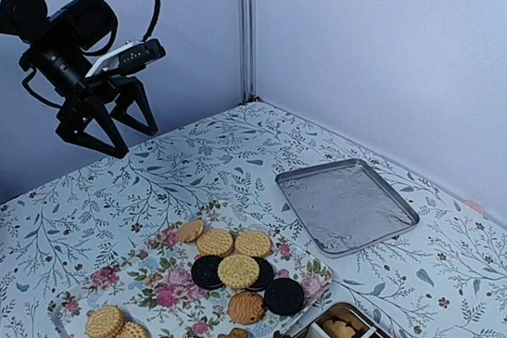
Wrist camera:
Give me the width of the golden round biscuit located at x=239, y=269, please.
Answer: 4.7 cm
How far into the scene is the golden round biscuit located at x=239, y=269, counting from the camera?
Answer: 35.7 cm
How far is the floral tray located at x=150, y=283 from where the picture was taken?
Answer: 37.1 cm
